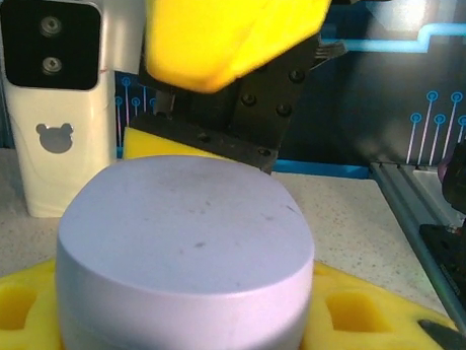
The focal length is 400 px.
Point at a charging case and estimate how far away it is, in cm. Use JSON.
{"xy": [183, 275], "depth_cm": 5.0}
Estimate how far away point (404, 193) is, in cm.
58.6
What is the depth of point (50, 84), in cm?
17.3
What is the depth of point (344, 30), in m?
0.644
